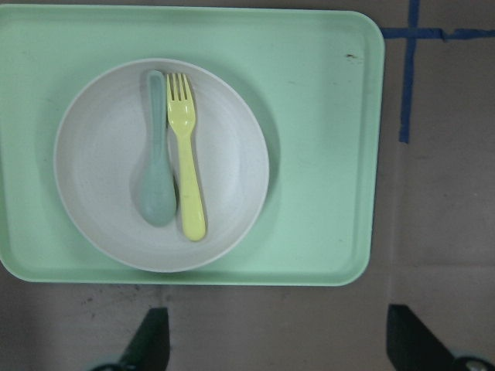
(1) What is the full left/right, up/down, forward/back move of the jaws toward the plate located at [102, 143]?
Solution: 156 millimeters left, then 80 millimeters up, then 195 millimeters forward
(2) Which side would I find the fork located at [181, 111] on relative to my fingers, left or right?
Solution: Left
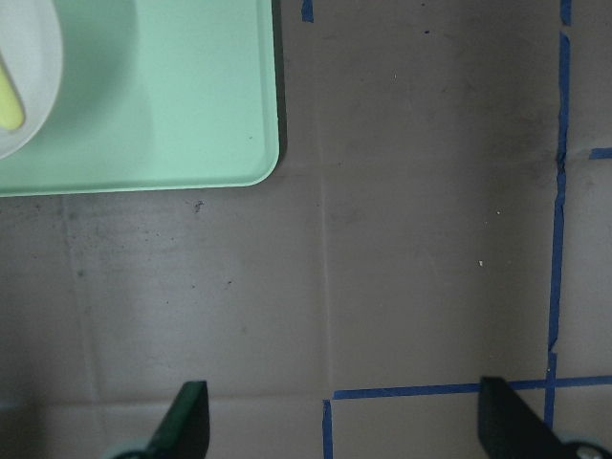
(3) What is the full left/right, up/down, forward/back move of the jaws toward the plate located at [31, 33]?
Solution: 265 millimeters left, then 210 millimeters up, then 259 millimeters forward
